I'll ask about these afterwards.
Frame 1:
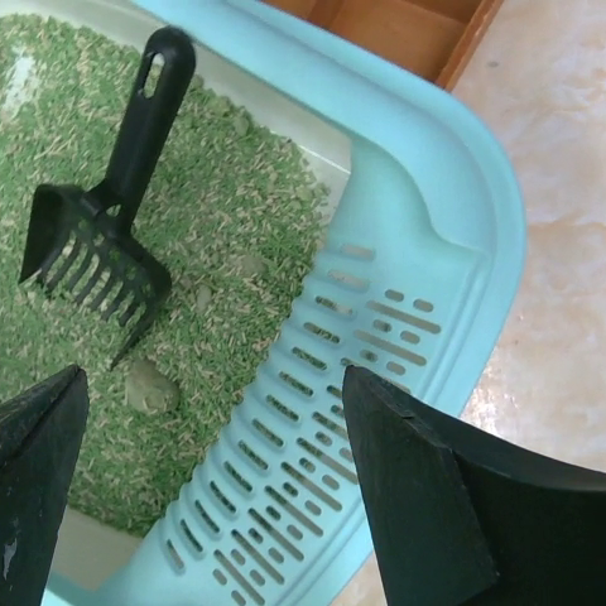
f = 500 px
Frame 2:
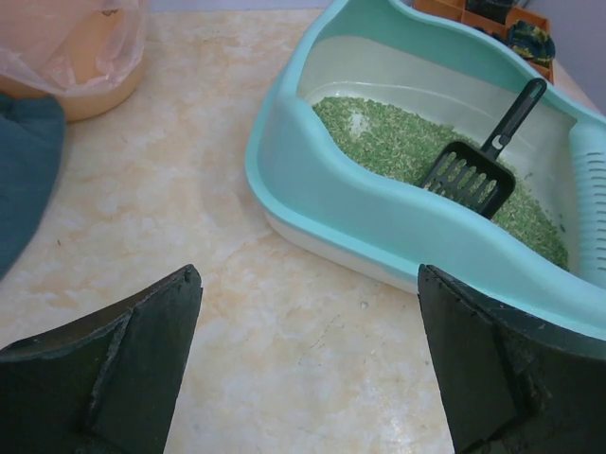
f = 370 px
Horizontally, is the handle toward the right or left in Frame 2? Right
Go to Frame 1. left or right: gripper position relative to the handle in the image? Right
